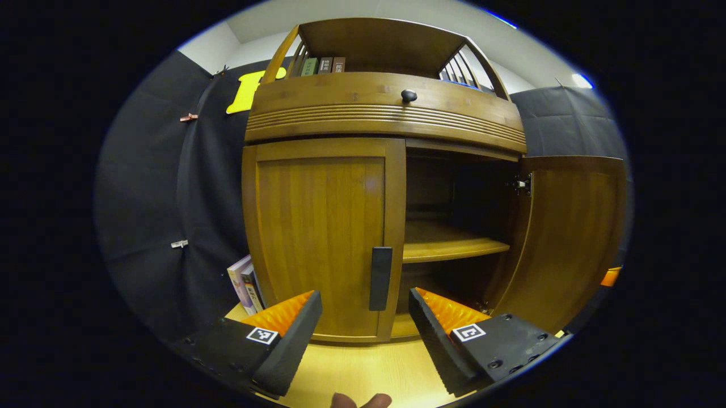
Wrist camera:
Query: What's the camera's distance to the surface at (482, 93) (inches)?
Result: 9 inches
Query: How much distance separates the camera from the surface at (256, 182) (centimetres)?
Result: 26 centimetres
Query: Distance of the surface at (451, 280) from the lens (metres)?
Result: 0.56 metres
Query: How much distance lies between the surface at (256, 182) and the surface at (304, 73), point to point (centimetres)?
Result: 46 centimetres
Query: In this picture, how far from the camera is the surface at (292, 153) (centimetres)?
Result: 25 centimetres
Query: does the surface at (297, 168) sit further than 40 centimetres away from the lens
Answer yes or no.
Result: No
